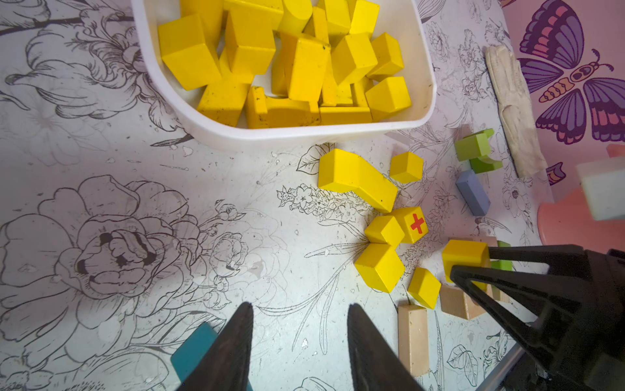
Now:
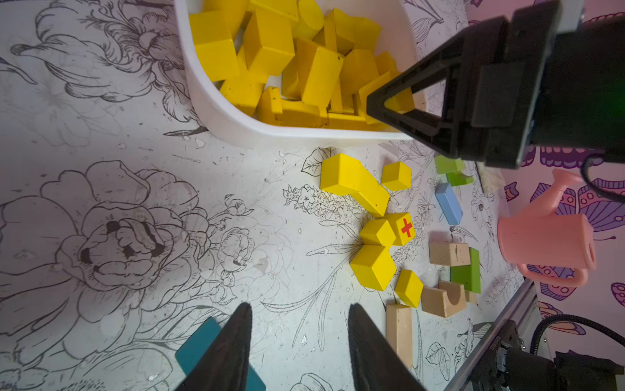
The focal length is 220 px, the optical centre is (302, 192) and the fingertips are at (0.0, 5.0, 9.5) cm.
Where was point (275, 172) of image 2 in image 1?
[267, 174]
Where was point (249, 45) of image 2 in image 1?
[229, 46]
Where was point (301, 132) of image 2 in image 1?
[287, 132]
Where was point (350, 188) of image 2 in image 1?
[348, 185]
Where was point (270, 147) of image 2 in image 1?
[262, 148]
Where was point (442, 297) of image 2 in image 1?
[463, 297]
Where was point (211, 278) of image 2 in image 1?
[204, 284]
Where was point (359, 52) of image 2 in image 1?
[352, 37]
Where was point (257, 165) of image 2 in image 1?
[248, 168]
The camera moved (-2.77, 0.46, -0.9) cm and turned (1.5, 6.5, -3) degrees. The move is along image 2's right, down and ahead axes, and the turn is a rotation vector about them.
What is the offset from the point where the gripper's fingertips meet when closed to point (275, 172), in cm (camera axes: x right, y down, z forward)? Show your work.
Match in image 1: (267, 174)
Lens distortion: small
Corrected for the turn = (267, 174) rotated by (-1.5, -6.5, 3) degrees = (242, 177)
Shift in x = 242 − 275 = -33 px
Pixels from centre = 242 − 302 = -60 px
Depth = (focal length × move right − pixels from centre × move ahead) / shift = (220 × (-2.77) − (-60) × (-0.9)) / (-33) = (-609.4 − 54) / (-33) = -663.4 / (-33) = 20.1 cm
Right of the camera = (x − centre x) × depth / focal length = (275 − 302) × 20.1 / 220 = -2.5 cm
Down from the camera = (y − centre y) × depth / focal length = (172 − 192) × 20.1 / 220 = -1.8 cm
From the fingertips = (right, down, depth) − fingertips = (-2.5, -1.8, 20.1) − (0.0, 5.0, 9.5) = (-2.5, -6.8, 10.6) cm
Between the fingers? no
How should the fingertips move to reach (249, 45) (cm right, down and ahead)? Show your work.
Match in image 1: (229, 46)
Lens distortion: small
Corrected for the turn = (229, 46) rotated by (-1.5, -6.5, 3) degrees = (210, 44)
Shift in x = 210 − 249 = -39 px
Pixels from centre = 210 − 302 = -92 px
Depth = (focal length × move right − pixels from centre × move ahead) / shift = (220 × (-2.77) − (-92) × (-0.9)) / (-39) = (-609.4 − 82.8) / (-39) = -692.2 / (-39) = 17.7 cm
Right of the camera ≈ -4.2 cm
Down from the camera ≈ -11.1 cm
From the fingertips = (right, down, depth) − fingertips = (-4.2, -11.1, 17.7) − (0.0, 5.0, 9.5) = (-4.2, -16.1, 8.2) cm
Between the fingers? no
